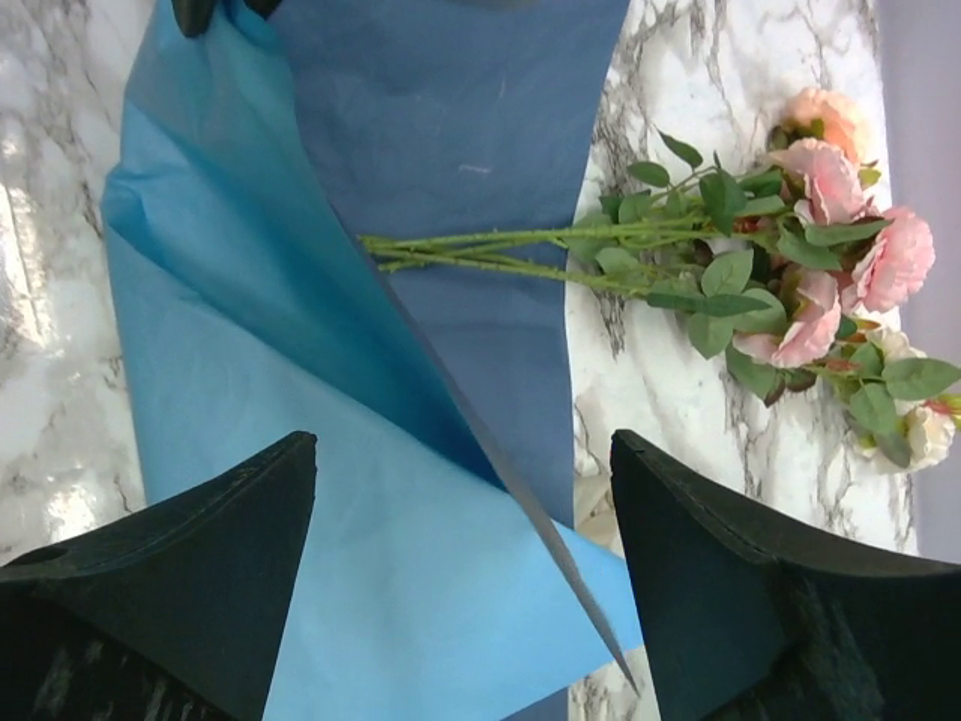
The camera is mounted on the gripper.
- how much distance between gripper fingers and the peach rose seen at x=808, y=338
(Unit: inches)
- Around 13.4in, I'd say.
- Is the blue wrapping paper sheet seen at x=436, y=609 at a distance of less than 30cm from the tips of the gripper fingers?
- Yes.
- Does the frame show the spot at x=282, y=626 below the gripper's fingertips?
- Yes.
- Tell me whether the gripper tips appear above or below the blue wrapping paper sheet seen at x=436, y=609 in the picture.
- In the picture, the gripper tips are above the blue wrapping paper sheet seen at x=436, y=609.
